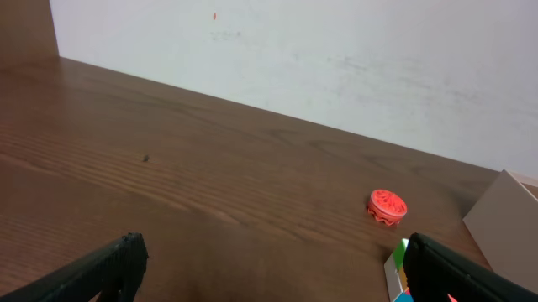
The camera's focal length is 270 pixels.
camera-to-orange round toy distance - 14.8 inches
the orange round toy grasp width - 2.0 inches
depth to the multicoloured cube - 11.3 inches
